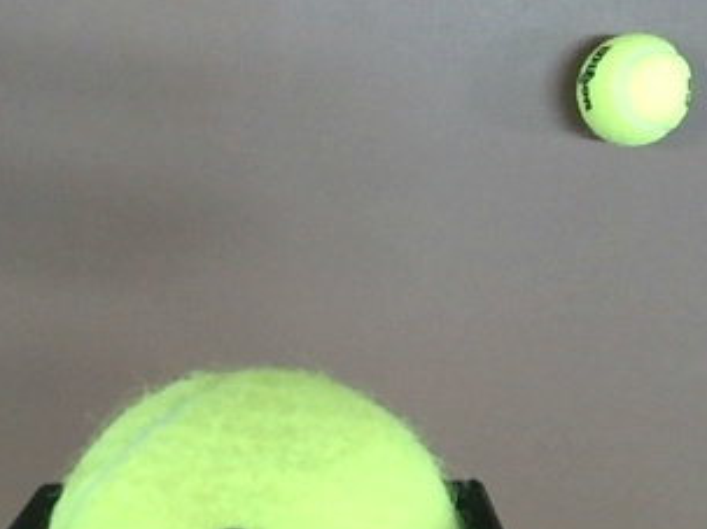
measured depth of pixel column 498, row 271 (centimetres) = 62.4
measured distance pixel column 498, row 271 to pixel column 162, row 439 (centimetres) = 51.2
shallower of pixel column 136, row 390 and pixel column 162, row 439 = pixel column 162, row 439
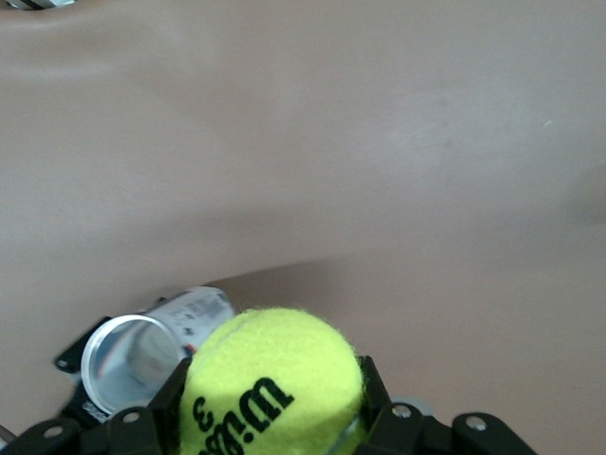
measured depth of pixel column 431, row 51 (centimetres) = 43.8
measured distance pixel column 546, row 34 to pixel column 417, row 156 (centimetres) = 19.3
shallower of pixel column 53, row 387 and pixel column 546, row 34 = pixel column 546, row 34
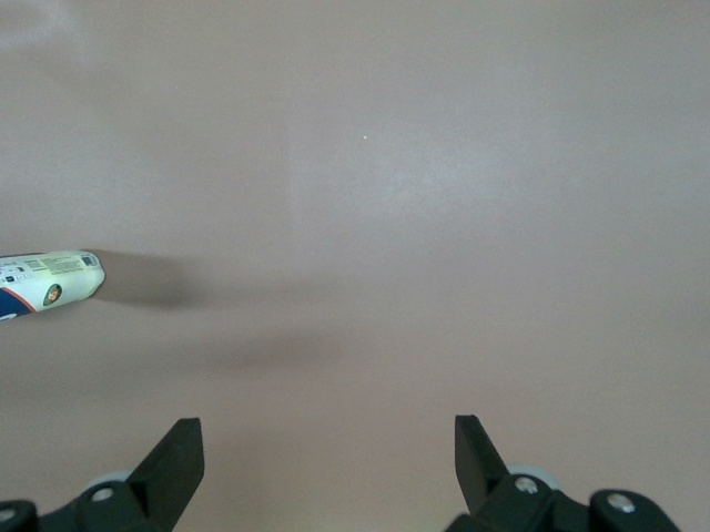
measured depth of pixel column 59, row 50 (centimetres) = 60.0
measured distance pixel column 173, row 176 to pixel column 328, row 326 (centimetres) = 31.5
